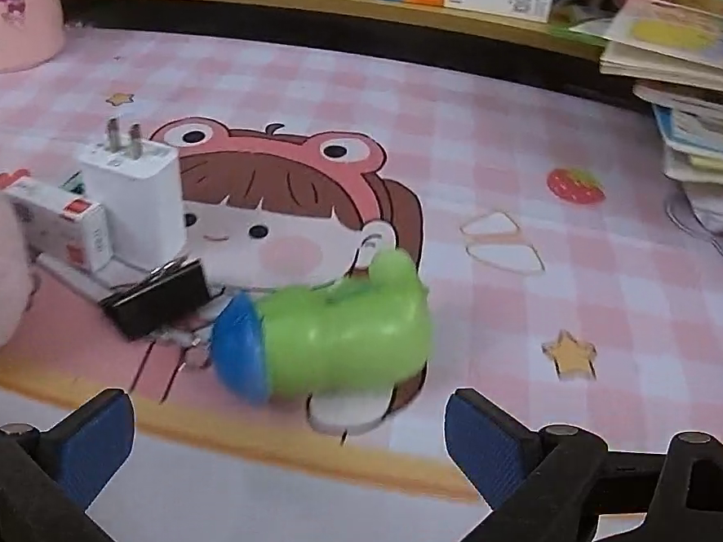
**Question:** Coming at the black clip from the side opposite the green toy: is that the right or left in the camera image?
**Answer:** left

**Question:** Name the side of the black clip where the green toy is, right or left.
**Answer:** right

